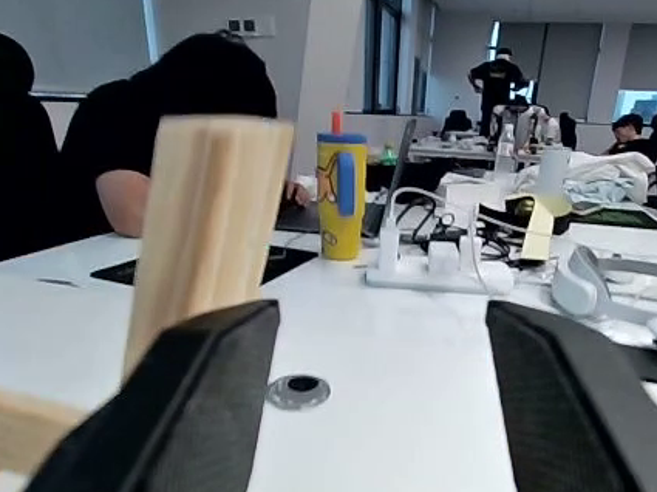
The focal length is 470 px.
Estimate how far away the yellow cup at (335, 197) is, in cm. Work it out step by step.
Physical size ≈ 7.6 cm
Edges: (319, 197), (364, 197)
Size in pixels = 364 − 319 = 45 px
Distance = focal length × physical size / size in pixels = 470 × 7.6 / 45 = 79.4 cm
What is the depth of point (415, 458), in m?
0.34
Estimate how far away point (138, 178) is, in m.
0.90
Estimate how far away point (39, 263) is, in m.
0.74
